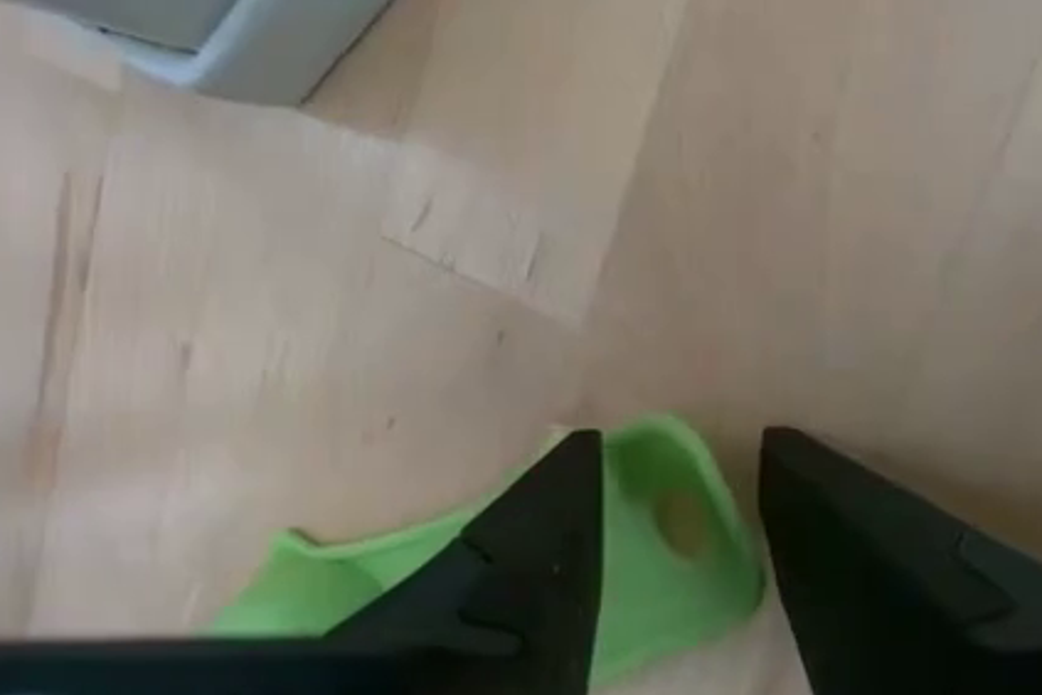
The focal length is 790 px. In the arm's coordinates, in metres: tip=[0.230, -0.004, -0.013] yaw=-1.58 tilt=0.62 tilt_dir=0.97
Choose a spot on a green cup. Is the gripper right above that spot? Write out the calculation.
Green cup: at (644, 563)
Spot straight below the gripper: (694, 467)
Offset right in the image ≈ -0.008 m
Offset up in the image ≈ -0.015 m
Image right, in the arm's axes = (cos(yaw), sin(yaw)) = (cos(-1.58), sin(-1.58)) = (-0.009, -1.000)
Image up, in the arm's axes = (-sin(yaw), cos(yaw)) = (1.000, -0.009)
Move = offset right · image right + offset up · image up = -0.008 · (-0.009, -1.000) + (-0.015) · (1.000, -0.009) = (-0.015, 0.008) m
Goal = tip + move = (0.230, -0.004) + (-0.015, 0.008) = (0.215, 0.004) m
Length of the move = √((-0.015)² + 0.008²) = 0.017 m
Lined up (within 0.02 m)? 0.017 < 0.02, so yes
